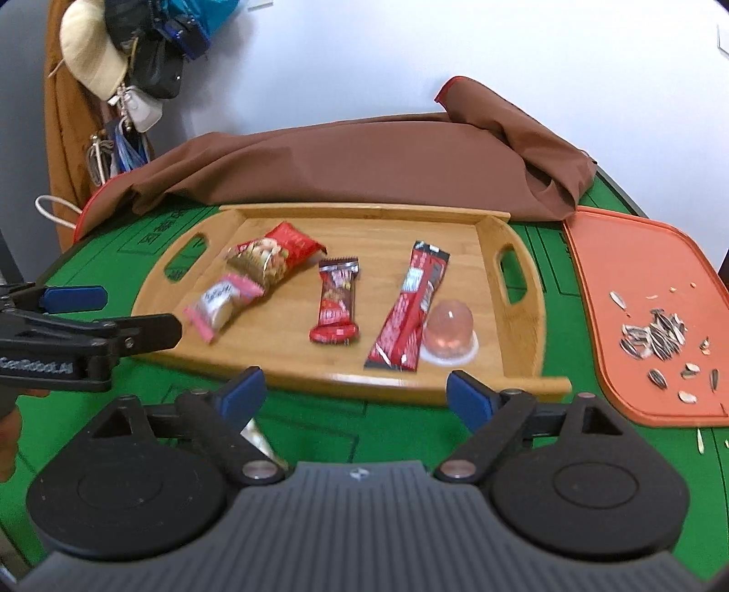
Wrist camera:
Is the surface at 502,359 in front of the short chocolate bar at pixel 336,301, as seen from the camera?

yes

Please compare the nut bag at pixel 274,255 and the long red bar at pixel 410,314 and say which is nearer to the camera.

the long red bar

For the surface at 269,288 and the jelly cup at pixel 449,335, which is farther from the camera?

the surface at 269,288

If I'm looking through this camera, how far away is the wooden tray at pixel 524,255 (millimetres)?

about 279 millimeters

From where this photo was taken, how far away is the orange board at pixel 638,283 (millimetres)?

about 293 millimeters

How far is the nut bag at pixel 274,255 located from the long red bar at pixel 410,314 (millimetres)?

about 134 millimeters

